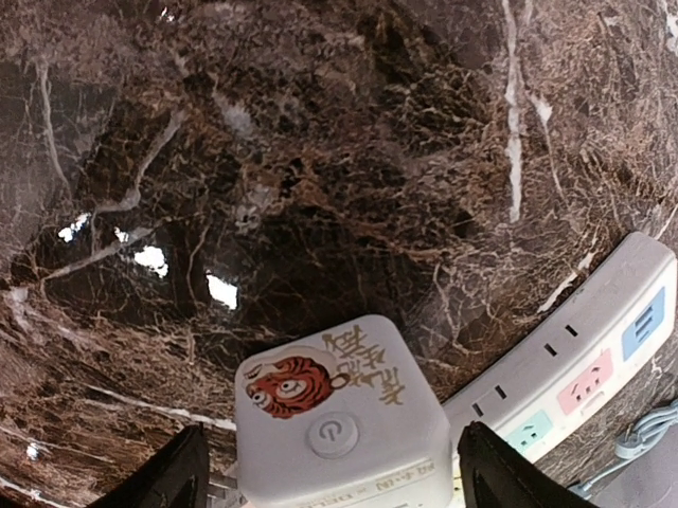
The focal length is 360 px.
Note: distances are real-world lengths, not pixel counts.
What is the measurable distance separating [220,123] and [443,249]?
0.081 m

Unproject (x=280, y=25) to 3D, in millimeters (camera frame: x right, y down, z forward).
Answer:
(-13, -58, 79)

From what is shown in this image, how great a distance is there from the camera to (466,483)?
0.083 m

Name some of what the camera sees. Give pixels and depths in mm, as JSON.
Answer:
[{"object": "strip", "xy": [577, 365], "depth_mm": 126}, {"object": "cube", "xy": [339, 418], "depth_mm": 86}]

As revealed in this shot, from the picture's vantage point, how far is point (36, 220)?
86 millimetres

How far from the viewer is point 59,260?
0.093 meters

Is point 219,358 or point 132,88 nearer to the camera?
point 132,88

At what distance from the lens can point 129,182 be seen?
0.291 ft

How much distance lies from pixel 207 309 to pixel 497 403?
125mm

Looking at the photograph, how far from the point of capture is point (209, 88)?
83 millimetres

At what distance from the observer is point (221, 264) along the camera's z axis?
106 millimetres

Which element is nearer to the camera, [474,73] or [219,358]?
[474,73]

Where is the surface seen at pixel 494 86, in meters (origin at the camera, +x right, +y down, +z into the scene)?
(0.051, -0.053, 0.097)

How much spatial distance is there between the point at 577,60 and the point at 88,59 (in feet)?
0.511

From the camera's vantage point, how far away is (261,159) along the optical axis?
94mm

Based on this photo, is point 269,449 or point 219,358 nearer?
point 269,449

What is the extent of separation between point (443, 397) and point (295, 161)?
128 mm

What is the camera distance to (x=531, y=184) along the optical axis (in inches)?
4.54
